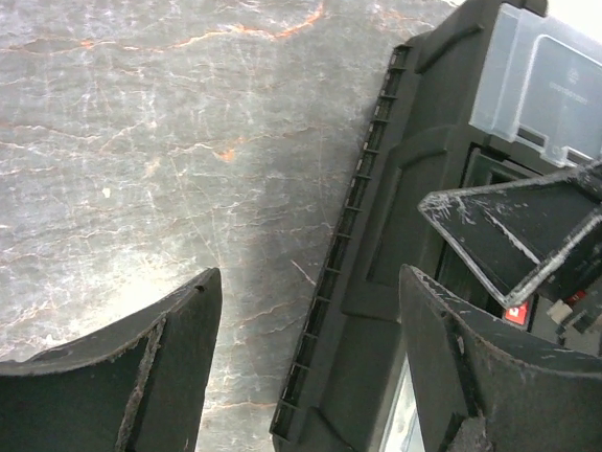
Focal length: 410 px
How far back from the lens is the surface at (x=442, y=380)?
Approximately 10 centimetres.
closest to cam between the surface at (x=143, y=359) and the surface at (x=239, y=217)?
It looks like the surface at (x=143, y=359) is nearer.
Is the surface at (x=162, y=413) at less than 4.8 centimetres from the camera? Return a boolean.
false
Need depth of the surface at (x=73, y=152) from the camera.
41 centimetres from the camera.
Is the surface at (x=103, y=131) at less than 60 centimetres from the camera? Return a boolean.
true
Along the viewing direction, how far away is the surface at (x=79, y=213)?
It's roughly 41 centimetres from the lens.
